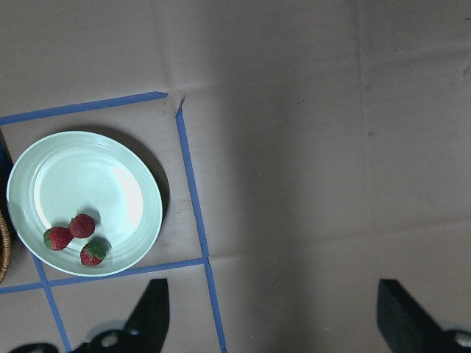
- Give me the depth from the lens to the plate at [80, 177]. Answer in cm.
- 45.4 cm
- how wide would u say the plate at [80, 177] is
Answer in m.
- 0.199 m
